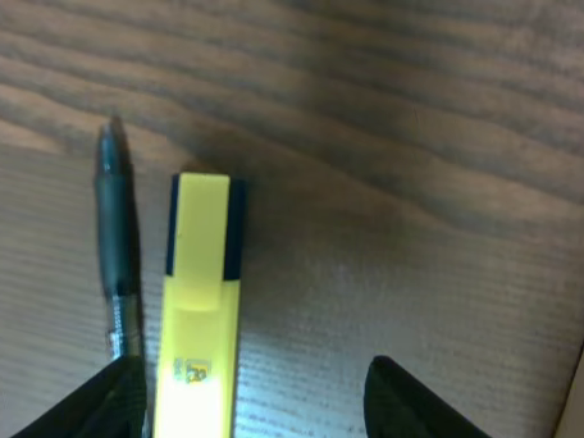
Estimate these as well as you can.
Q: Does the hand's line of travel pass the yellow highlighter at a distance of 1 in or less?
A) Yes
B) No
A: A
